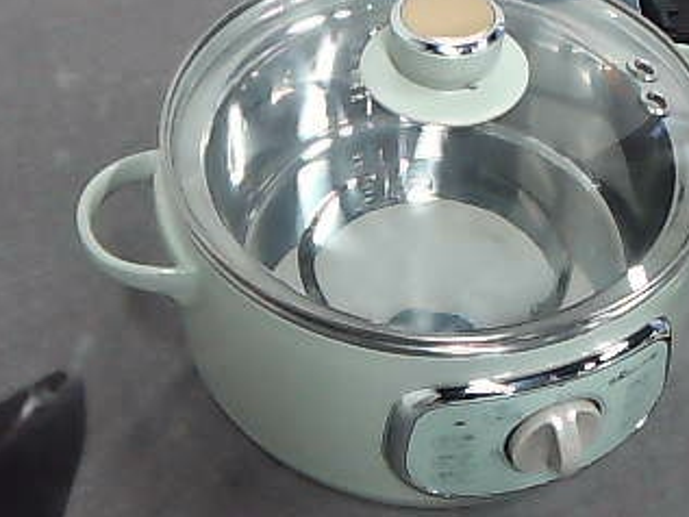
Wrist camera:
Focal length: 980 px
Looking through the camera, pixel (92, 374) is about 52.1 centimeters away.
The camera's distance to pixel (90, 66) is greater than its distance to pixel (140, 444) by 18.1 centimeters.
Measured from the camera, the closer of pixel (309, 218) and pixel (650, 137) is pixel (650, 137).
The camera depth at pixel (59, 472) is 10.9 centimeters.
From the viewpoint of this photo, pixel (364, 27) is 49.3 centimeters away.
